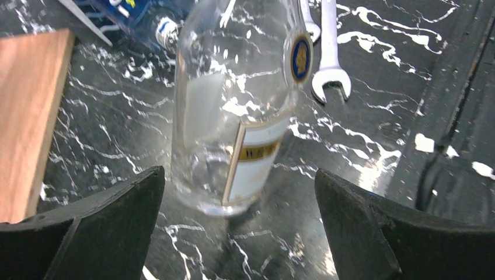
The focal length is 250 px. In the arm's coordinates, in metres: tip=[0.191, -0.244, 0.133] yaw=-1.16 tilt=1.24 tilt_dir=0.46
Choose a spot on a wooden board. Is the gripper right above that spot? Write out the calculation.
Wooden board: pixel (35, 55)
Where the gripper would land: (254, 199)
Error right in the picture ≈ -0.311 m
Error up in the picture ≈ 0.204 m
Picture right, in the arm's axes = (cos(yaw), sin(yaw)) = (cos(-1.16), sin(-1.16)) = (0.399, -0.917)
Picture up, in the arm's axes = (-sin(yaw), cos(yaw)) = (0.917, 0.399)
Move = error right × picture right + error up × picture up = -0.311 × (0.399, -0.917) + 0.204 × (0.917, 0.399) = (0.063, 0.367) m
Goal = tip + move = (0.191, -0.244) + (0.063, 0.367) = (0.254, 0.123) m
Distance to move = √(0.063² + 0.367²) = 0.372 m
Lined up (within 0.02 m)? 0.372 ≥ 0.02, so no
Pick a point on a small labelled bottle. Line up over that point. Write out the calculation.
Small labelled bottle: pixel (150, 20)
Where the gripper would land: (254, 199)
Error right in the picture ≈ -0.110 m
Error up in the picture ≈ 0.191 m
Picture right, in the arm's axes = (cos(yaw), sin(yaw)) = (cos(-1.16), sin(-1.16)) = (0.399, -0.917)
Picture up, in the arm's axes = (-sin(yaw), cos(yaw)) = (0.917, 0.399)
Move = error right × picture right + error up × picture up = -0.110 × (0.399, -0.917) + 0.191 × (0.917, 0.399) = (0.131, 0.177) m
Goal = tip + move = (0.191, -0.244) + (0.131, 0.177) = (0.322, -0.067) m
Distance to move = √(0.131² + 0.177²) = 0.220 m
Lined up already (within 0.02 m)? 0.220 ≥ 0.02, so no
